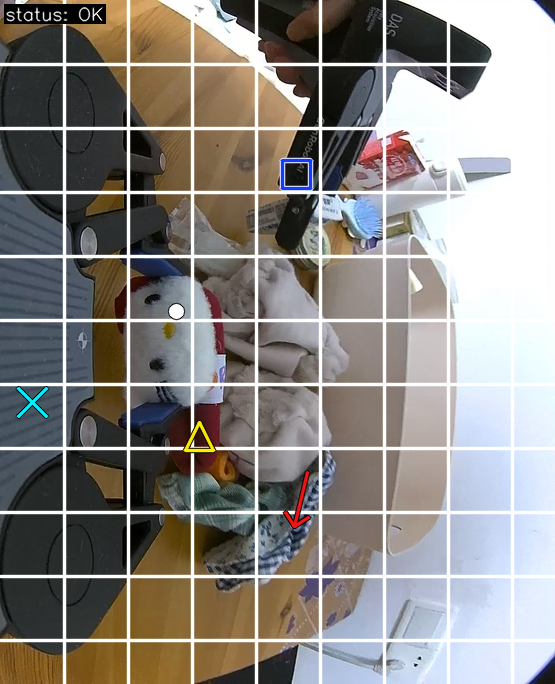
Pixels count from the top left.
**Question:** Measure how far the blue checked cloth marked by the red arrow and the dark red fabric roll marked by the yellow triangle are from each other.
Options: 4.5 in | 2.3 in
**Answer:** 4.5 in

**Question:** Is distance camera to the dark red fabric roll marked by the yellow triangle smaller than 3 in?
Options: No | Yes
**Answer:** No

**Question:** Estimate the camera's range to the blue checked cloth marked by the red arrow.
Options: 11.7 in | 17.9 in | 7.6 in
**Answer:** 7.6 in

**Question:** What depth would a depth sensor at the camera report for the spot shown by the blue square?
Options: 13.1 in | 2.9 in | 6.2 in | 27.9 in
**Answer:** 6.2 in

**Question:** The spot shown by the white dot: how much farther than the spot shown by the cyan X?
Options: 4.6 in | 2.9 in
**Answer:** 2.9 in

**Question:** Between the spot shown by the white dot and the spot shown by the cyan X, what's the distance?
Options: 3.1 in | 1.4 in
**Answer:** 3.1 in

